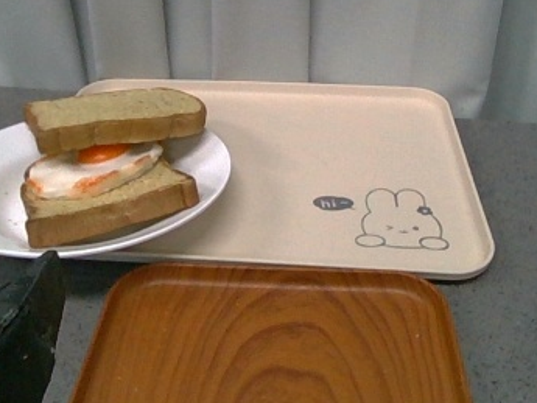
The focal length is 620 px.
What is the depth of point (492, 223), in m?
0.481
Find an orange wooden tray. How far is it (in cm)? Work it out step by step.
Pixel: (232, 377)
Endpoints: (80, 378), (464, 378)
Apparent size = 464 - 80 = 384 px
Actual size ≈ 22.3 cm
Distance from the camera = focal length · actual size / apparent size = 620 · 22.3 / 384 = 36.0 cm
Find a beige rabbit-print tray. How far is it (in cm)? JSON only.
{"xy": [350, 175], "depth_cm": 53.5}
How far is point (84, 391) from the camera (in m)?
0.356
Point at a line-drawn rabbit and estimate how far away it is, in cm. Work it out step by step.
Pixel: (399, 220)
Endpoints: (362, 216), (437, 220)
Apparent size = √((437 - 362)² + (220 - 216)²) = 75 px
Actual size ≈ 5.8 cm
Distance from the camera = focal length · actual size / apparent size = 620 · 5.8 / 75 = 47.9 cm
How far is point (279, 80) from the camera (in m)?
0.651
